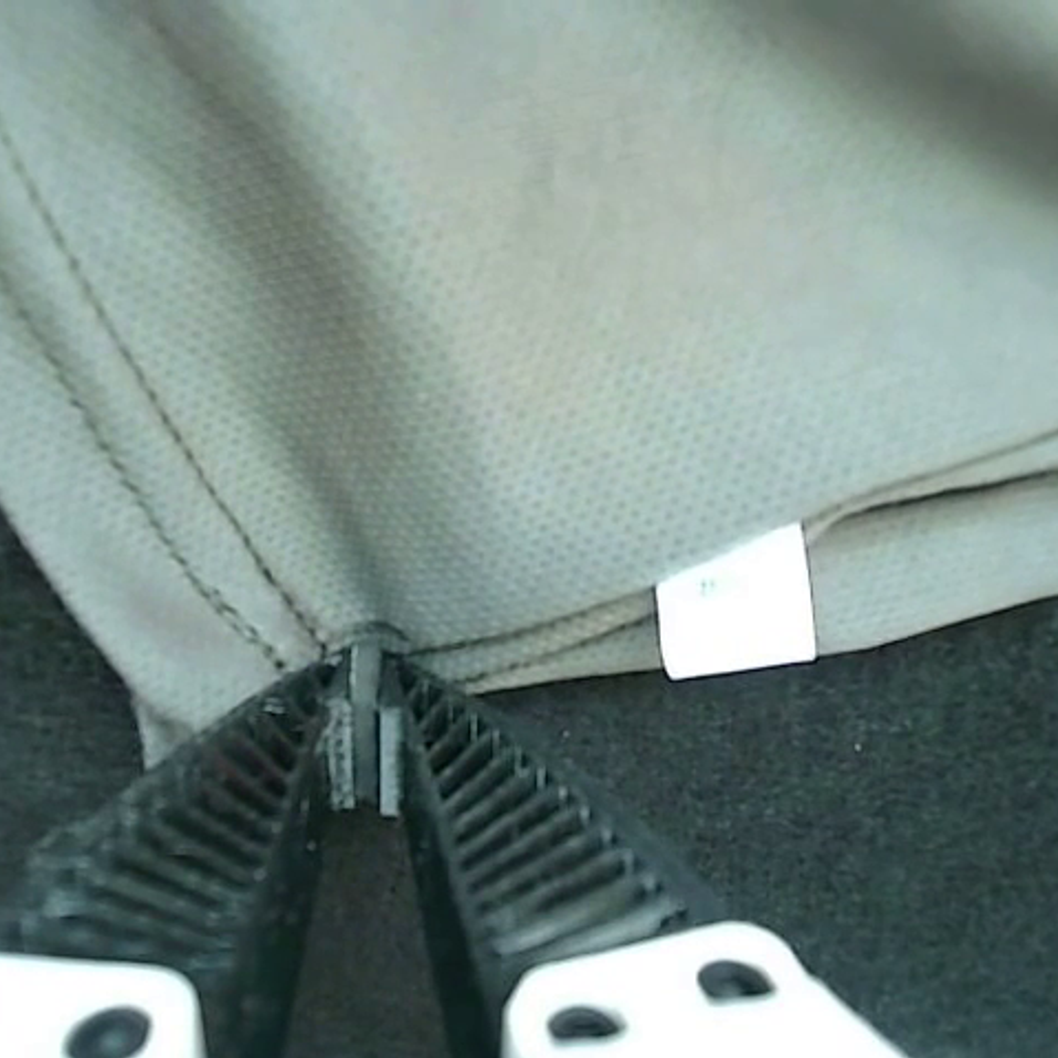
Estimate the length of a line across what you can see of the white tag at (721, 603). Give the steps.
Physical size ≈ 2.5 cm
Edges: (657, 613), (810, 591)
Apparent size = √((810 − 657)² + (613 − 591)²) = 155 px
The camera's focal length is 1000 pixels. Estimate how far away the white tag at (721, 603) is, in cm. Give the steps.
Distance from the camera = focal length × physical size / apparent size = 1000 × 2.5 / 155 = 16.1 cm
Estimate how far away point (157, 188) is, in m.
0.14
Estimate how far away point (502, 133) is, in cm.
14.1
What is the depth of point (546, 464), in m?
0.14
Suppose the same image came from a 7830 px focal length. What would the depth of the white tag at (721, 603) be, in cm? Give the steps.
Distance from the camera = focal length × physical size / apparent size = 7830 × 2.5 / 155 = 126.3 cm
